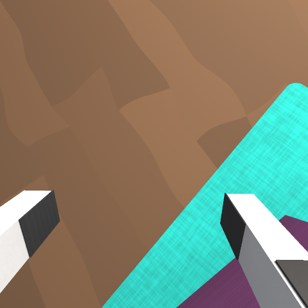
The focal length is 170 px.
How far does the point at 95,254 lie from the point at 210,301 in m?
0.103

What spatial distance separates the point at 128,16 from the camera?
0.645 ft

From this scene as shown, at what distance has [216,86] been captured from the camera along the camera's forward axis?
6.77 inches

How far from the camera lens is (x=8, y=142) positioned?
0.193 metres

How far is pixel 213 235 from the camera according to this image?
0.152 metres

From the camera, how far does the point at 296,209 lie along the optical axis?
0.146m

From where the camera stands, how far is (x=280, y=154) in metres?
0.154

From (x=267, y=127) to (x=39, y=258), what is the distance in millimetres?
248

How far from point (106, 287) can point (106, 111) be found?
6.53 inches

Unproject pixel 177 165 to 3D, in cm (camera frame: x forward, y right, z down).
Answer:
(16.6, 2.3, 1.1)

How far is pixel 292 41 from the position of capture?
0.553 ft

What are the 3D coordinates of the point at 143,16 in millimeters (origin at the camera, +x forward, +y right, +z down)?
(194, -11, -152)

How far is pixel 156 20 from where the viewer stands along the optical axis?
191mm

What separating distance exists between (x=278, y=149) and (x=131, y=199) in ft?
0.474

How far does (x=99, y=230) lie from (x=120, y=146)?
81 millimetres

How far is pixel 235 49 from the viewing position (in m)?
0.175

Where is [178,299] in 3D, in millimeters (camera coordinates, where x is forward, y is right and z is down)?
(148, 21, 124)
